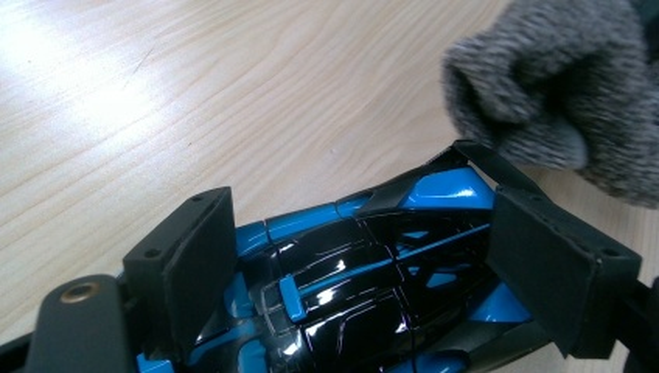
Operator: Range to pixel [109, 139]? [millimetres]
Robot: 159 mm from the camera.
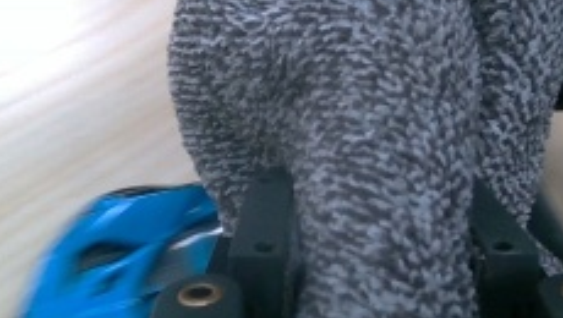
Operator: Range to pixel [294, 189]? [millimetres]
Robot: 83 mm from the camera.
